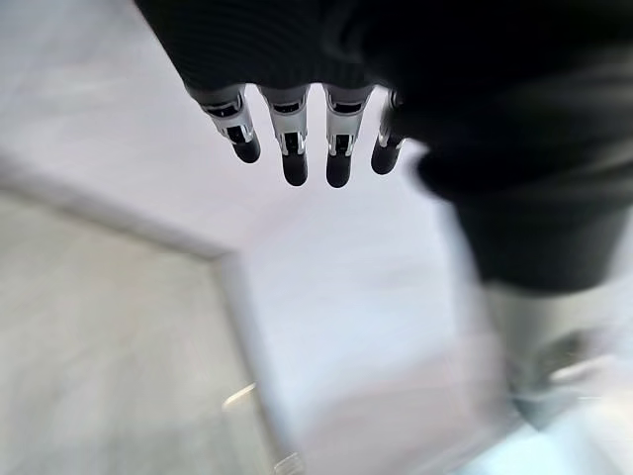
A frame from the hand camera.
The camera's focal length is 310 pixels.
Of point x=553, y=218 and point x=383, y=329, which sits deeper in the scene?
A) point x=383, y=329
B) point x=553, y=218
A
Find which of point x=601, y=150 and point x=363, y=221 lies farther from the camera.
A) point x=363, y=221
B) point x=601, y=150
A
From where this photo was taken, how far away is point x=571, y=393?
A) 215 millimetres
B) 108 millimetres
A
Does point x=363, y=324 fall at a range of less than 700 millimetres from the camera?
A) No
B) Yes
A
